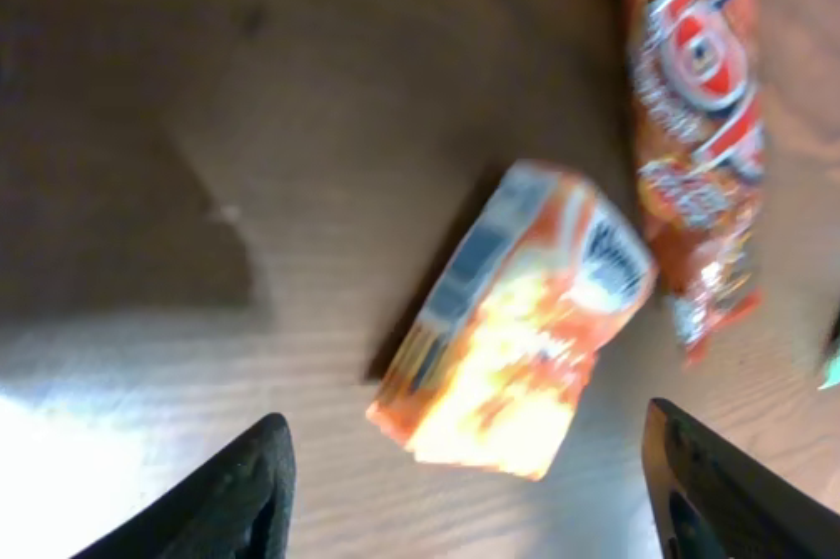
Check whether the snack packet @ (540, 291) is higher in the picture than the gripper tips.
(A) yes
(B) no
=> A
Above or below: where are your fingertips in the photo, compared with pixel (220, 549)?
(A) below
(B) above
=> B
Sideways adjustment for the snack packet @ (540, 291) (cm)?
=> Right by 2.0 centimetres.
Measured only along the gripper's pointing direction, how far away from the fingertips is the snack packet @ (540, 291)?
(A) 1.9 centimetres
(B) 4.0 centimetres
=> B
